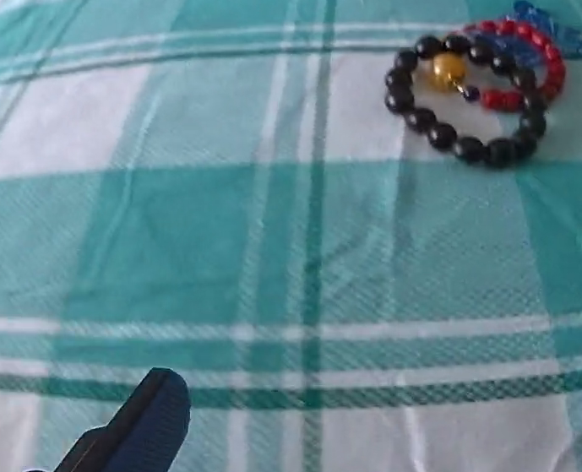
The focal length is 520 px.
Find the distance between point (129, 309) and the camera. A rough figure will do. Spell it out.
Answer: Eighteen centimetres
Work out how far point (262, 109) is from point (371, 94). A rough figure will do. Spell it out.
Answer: Five centimetres
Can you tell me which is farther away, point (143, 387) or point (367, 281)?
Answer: Point (367, 281)
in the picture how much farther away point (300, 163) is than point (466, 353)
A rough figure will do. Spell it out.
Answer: Five centimetres
